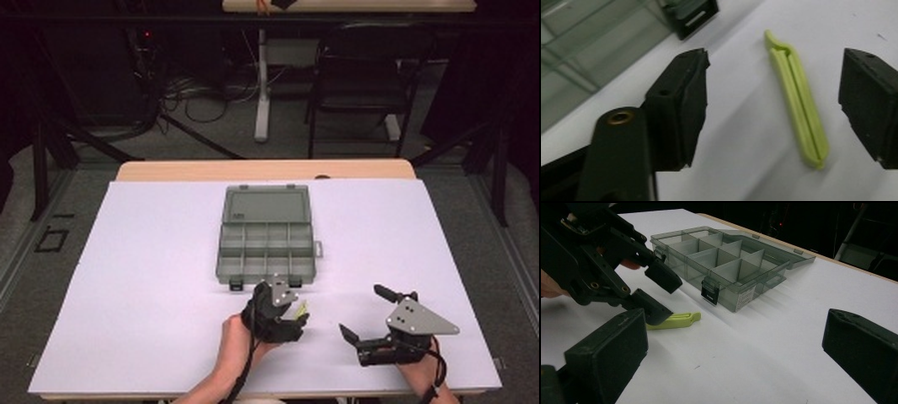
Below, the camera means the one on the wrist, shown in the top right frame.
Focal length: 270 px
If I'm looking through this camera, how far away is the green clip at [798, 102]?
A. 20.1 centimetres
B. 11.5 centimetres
B
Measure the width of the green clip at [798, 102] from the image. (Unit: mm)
11 millimetres
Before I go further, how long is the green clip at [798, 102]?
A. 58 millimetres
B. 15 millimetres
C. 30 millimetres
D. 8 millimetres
A
